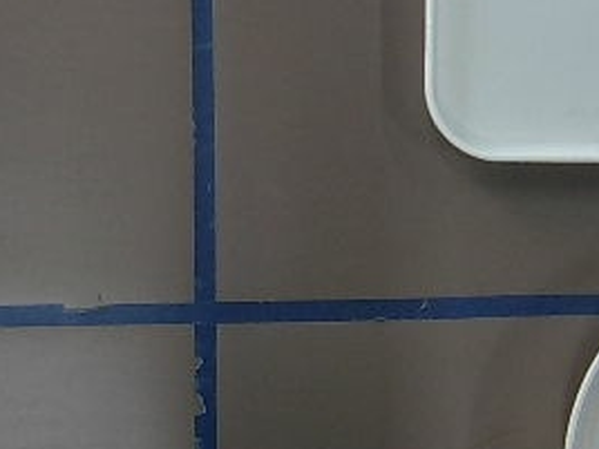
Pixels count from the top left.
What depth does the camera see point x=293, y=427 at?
47.6 cm

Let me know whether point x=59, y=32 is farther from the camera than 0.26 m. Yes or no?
yes

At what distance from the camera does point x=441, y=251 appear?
48.5 cm

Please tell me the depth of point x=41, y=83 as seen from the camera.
46.1 cm

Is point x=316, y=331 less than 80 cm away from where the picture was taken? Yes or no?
yes

